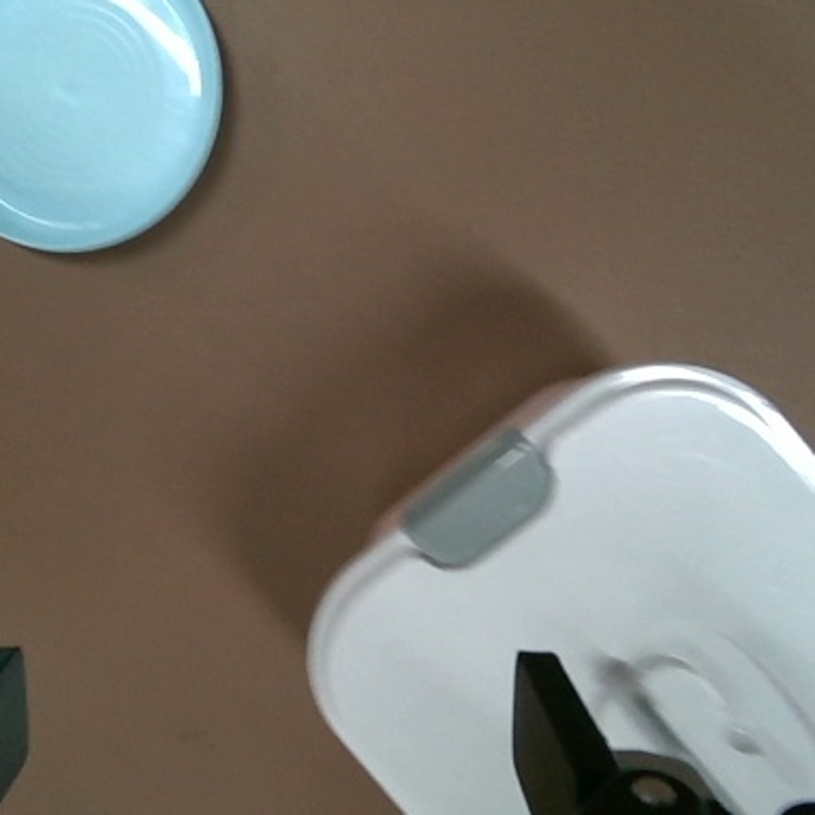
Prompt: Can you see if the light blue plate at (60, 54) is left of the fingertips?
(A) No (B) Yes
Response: B

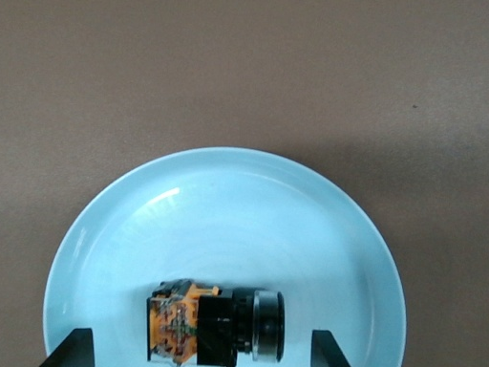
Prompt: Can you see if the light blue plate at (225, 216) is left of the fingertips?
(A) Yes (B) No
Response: B

